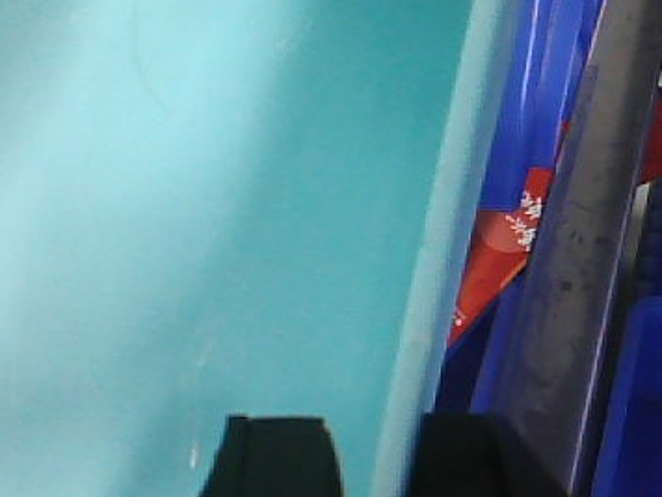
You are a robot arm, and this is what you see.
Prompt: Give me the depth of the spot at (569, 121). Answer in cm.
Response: 40.0 cm.

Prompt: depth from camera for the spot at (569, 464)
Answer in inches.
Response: 12.4 in.

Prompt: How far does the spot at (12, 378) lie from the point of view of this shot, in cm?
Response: 21.9 cm.

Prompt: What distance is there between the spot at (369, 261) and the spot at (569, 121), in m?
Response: 0.216 m.

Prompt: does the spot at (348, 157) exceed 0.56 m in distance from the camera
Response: No.

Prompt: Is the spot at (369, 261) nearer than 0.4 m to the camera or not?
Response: Yes.

